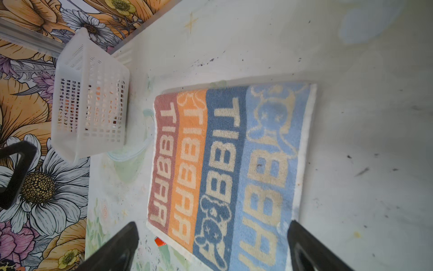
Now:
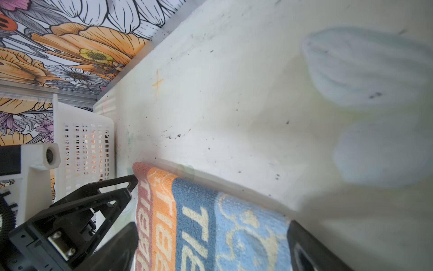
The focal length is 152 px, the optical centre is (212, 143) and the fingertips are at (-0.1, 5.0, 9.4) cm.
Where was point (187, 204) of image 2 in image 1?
[219, 105]
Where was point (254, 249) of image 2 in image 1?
[276, 109]
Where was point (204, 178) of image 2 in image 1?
[236, 84]
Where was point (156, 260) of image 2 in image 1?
[180, 170]
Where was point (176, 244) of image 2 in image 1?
[205, 145]
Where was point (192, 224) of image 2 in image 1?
[224, 119]
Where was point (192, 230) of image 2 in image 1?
[223, 125]
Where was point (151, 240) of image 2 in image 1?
[175, 156]
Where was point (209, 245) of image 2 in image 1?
[241, 126]
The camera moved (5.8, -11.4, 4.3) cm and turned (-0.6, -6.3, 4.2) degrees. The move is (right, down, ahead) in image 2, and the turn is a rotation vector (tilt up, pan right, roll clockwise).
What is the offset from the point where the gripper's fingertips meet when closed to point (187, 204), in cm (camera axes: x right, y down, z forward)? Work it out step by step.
Match in image 1: (219, 105)
Lens distortion: small
With the camera's turn undone = (219, 105) rotated by (0.6, 6.3, -4.2) degrees = (233, 102)
Parallax in y = 102 - 204 = -102 px
Pixels from centre = 102 - 143 = -41 px
Depth = (focal length * move down - pixels from centre * move ahead) / parallax = (152 * (-11.4) - (-41) * 4.3) / (-102) = (-1732.8 - (-176.3)) / (-102) = -1556.5 / (-102) = 15.3 cm
Right of the camera ≈ -2.5 cm
Down from the camera ≈ 5.7 cm
From the fingertips = (right, down, depth) - fingertips = (-2.5, 5.7, 15.3) - (-0.1, 5.0, 9.4) = (-2.4, 0.7, 5.9) cm
Is that point where the fingertips would close? no
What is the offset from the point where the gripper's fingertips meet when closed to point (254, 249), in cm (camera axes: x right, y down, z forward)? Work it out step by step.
Match in image 1: (276, 109)
Lens distortion: small
With the camera's turn undone = (276, 109) rotated by (0.6, 6.3, -4.2) degrees = (294, 100)
Parallax in y = 100 - 249 = -149 px
Pixels from centre = 100 - 143 = -43 px
Depth = (focal length * move down - pixels from centre * move ahead) / parallax = (152 * (-11.4) - (-43) * 4.3) / (-149) = (-1732.8 - (-184.9)) / (-149) = -1547.9 / (-149) = 10.4 cm
Right of the camera ≈ 2.9 cm
Down from the camera ≈ 6.8 cm
From the fingertips = (right, down, depth) - fingertips = (2.9, 6.8, 10.4) - (-0.1, 5.0, 9.4) = (3.0, 1.8, 1.0) cm
Is that point where the fingertips would close? no
